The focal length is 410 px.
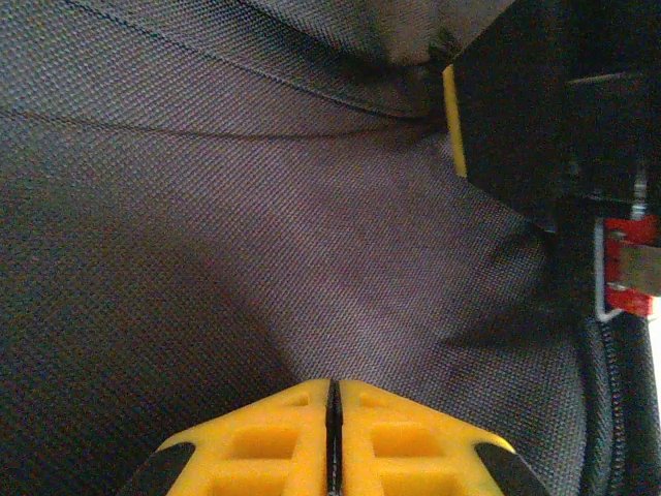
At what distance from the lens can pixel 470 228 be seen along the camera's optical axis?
14.5 cm

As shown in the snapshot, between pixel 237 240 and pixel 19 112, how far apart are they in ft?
0.19

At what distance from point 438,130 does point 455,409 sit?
3.85 inches

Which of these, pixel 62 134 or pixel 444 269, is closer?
pixel 62 134

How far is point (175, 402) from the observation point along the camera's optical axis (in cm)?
10.1

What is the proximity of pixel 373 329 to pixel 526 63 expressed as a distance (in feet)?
0.27

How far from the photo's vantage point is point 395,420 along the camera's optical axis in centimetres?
7.2

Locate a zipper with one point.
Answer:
(617, 414)

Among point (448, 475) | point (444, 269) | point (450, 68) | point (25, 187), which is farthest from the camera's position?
point (444, 269)

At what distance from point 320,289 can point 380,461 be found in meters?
0.06

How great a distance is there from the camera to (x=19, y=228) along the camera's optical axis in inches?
3.57

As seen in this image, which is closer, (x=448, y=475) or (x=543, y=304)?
(x=448, y=475)

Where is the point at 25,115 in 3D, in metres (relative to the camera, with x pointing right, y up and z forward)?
(-0.071, 0.031, 0.094)

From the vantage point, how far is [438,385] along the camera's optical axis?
12.5 cm

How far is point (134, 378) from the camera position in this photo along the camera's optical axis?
0.322 ft

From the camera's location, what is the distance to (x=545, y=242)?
0.14 meters

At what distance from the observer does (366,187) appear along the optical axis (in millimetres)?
136

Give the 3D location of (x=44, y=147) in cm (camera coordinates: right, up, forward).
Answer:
(-6.7, 2.4, 9.5)
